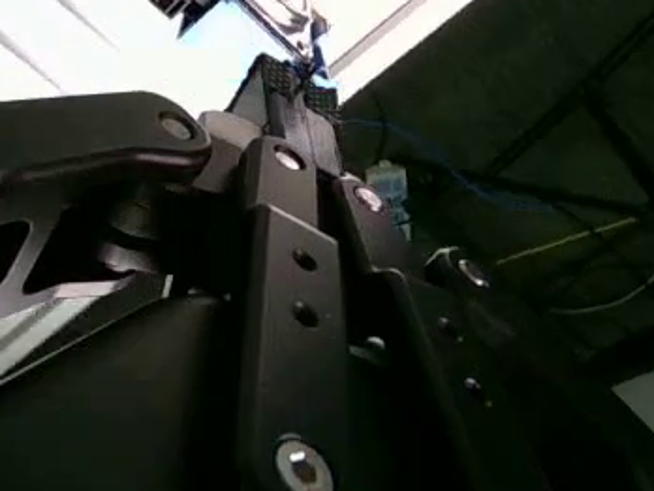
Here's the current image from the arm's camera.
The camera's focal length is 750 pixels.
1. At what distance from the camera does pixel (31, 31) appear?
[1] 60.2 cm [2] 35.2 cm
2
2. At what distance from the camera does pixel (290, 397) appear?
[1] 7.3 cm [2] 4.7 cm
1
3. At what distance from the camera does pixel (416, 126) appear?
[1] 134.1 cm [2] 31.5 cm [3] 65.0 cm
1
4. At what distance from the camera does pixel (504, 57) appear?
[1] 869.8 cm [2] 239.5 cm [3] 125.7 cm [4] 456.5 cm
3
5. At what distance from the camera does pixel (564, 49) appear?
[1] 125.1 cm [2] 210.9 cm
1
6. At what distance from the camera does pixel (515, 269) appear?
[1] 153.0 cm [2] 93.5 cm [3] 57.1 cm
1
